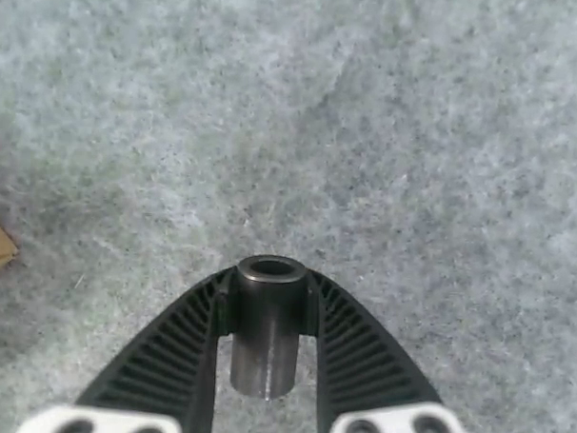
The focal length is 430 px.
What is the Euclidean distance between the dark metal sleeve @ [268, 331] and the worktop @ [413, 127]? In inches, please. 3.1 in
Can you tell how far the dark metal sleeve @ [268, 331] is from the camera? In inches, please. 4.5 in
Tell me how far into the scene the worktop @ [413, 127] sits, measured from the camera. In inches, please. 5.4 in
What distance separates the point at [415, 173] from the camera? In inches, please. 5.4 in
what depth is the point at [571, 40] at
In inches, please. 5.2 in
is the point at [100, 420] behind the point at [25, 261] depth-wise no
Need depth of the point at [220, 87] from the camera. In inches, please. 5.5 in
